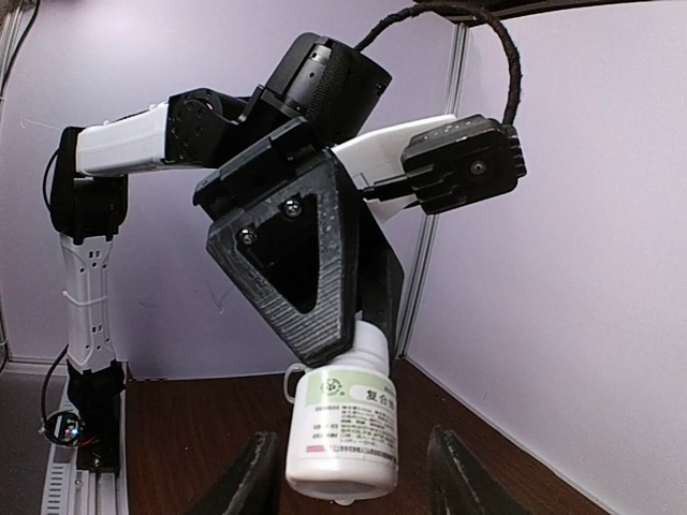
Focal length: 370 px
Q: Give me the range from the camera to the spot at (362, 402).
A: 8.7 cm
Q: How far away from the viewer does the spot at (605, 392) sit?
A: 51.4 cm
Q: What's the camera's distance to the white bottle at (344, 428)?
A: 8.2 cm
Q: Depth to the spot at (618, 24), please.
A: 47.9 cm
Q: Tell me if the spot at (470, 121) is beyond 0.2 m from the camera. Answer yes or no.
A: no
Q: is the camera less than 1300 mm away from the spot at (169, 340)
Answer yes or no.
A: yes
